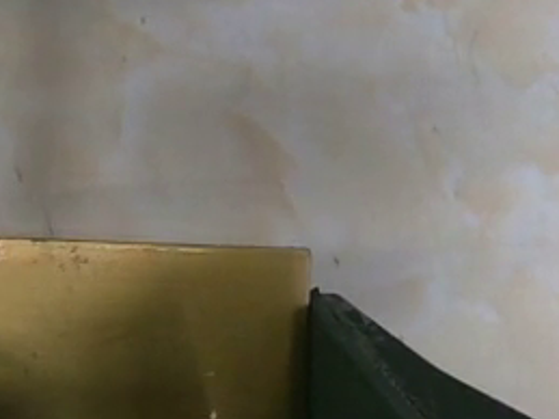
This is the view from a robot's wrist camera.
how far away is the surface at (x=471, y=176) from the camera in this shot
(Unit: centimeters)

About 18.7cm

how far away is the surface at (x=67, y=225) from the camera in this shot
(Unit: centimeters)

About 16.0cm

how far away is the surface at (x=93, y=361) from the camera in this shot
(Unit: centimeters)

About 13.1cm

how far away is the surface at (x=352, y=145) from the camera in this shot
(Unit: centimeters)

About 18.0cm

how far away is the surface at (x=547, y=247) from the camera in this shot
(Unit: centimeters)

About 19.0cm

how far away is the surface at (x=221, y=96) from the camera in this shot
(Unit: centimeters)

About 17.4cm

